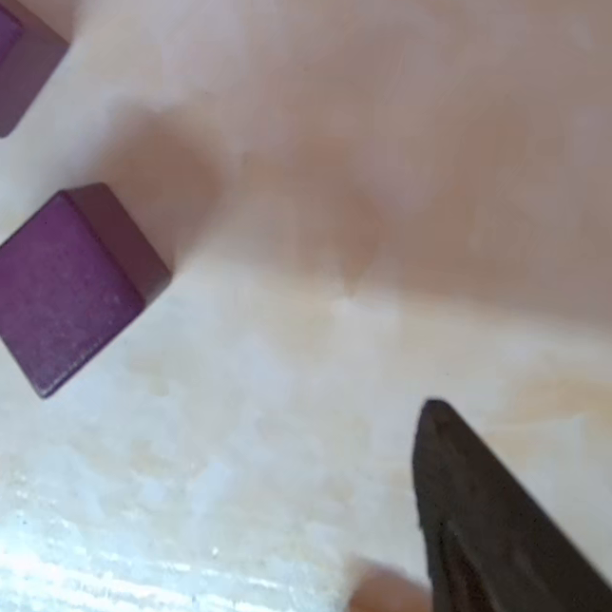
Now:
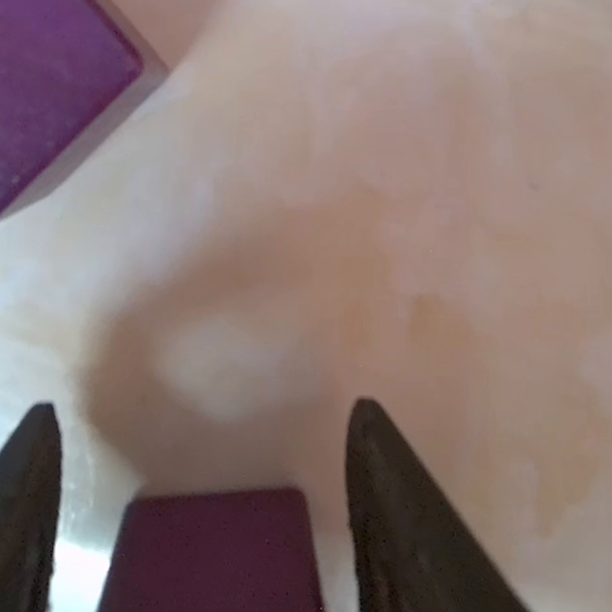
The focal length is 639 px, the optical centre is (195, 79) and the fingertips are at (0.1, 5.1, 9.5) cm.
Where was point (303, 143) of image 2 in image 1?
[157, 70]
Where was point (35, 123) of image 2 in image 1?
out of view
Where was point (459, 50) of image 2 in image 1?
out of view
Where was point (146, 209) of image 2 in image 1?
[68, 133]
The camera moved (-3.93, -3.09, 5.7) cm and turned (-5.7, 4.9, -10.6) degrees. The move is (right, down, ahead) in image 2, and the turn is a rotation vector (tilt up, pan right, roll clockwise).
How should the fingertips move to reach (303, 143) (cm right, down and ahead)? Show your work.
Same point in image 1: (157, 70)
Lens distortion: small
Corrected for the turn = (157, 70) rotated by (5.7, -4.9, 10.6) degrees = (110, -6)
Parallax in x = 110 - 303 = -193 px
Pixels from centre = 110 - 195 = -85 px
Depth = (focal length × move right - pixels from centre × move ahead) / parallax = (639 × (-3.93) - (-85) × 5.7) / (-193) = (-2511.27 - (-484.5)) / (-193) = -2026.77 / (-193) = 10.5 cm
Right of the camera = (x - centre x) × depth / focal length = (303 - 195) × 10.5 / 639 = 1.8 cm
Down from the camera = (y - centre y) × depth / focal length = (143 - 79) × 10.5 / 639 = 1.1 cm
From the fingertips = (right, down, depth) - fingertips = (1.8, 1.1, 10.5) - (0.1, 5.1, 9.5) = (1.7, -4.0, 1.0) cm
Between the fingers? no
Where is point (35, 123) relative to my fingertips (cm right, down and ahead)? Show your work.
Same point in image 1: out of view, so can't triangulate
Depth by eye ≈ 7.8 cm
Right of the camera = (x - centre x) × depth / focal length = (35 - 195) × 7.8 / 639 = -2.0 cm
Down from the camera = (y - centre y) × depth / focal length = (123 - 79) × 7.8 / 639 = 0.5 cm
From the fingertips = (right, down, depth) - fingertips = (-2.0, 0.5, 7.8) - (0.1, 5.1, 9.5) = (-2.1, -4.6, -1.7) cm
Between the fingers? no
